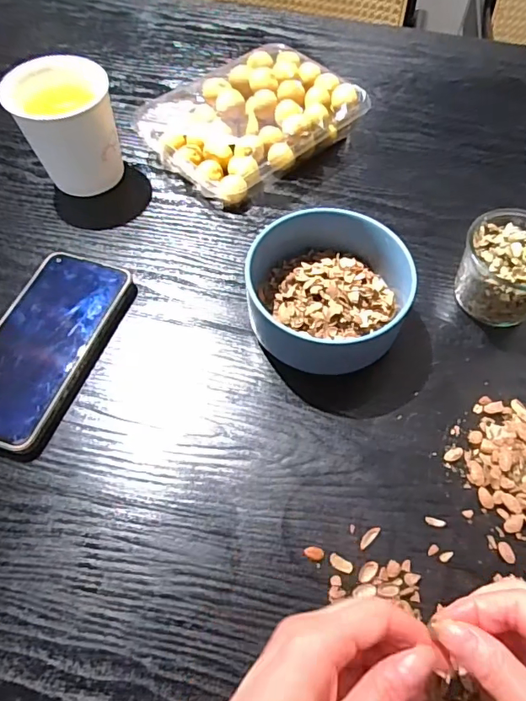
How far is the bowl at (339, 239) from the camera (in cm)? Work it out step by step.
Endpoints: (245, 291), (417, 291)
True size: about 13.2 cm
Size in pixels = 417 - 245 = 172 px
Focal length: about 490 px
Distance from the camera = focal length * true size / size in pixels = 490 * 13.2 / 172 = 37.6 cm
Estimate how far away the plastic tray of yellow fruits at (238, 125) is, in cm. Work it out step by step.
Endpoints: (169, 169), (327, 68)
True size: about 18.7 cm
Size in pixels = sqrt((327 - 169)^2 + (169 - 68)^2) = 188 px
Distance from the camera = focal length * true size / size in pixels = 490 * 18.7 / 188 = 48.7 cm
